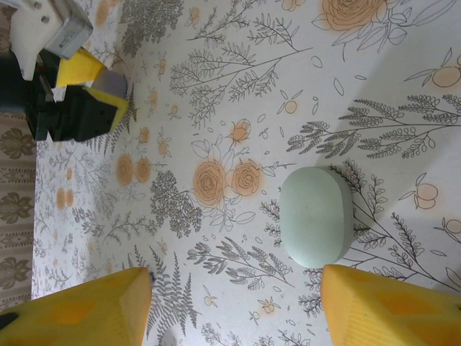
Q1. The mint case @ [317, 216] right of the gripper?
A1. Yes.

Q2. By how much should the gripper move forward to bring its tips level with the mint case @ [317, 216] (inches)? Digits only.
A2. 2.5

